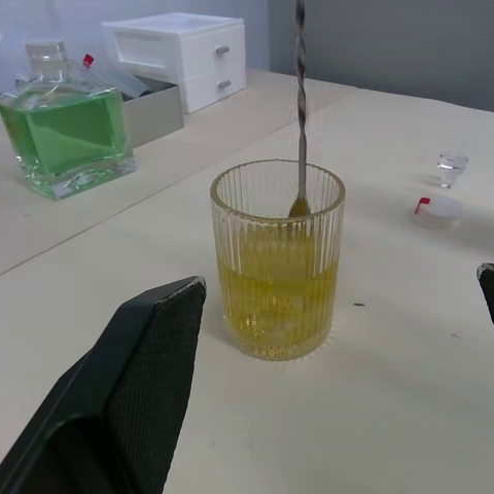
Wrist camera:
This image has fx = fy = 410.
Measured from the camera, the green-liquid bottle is 14.2 inches away.
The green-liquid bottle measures 4.2 inches across.
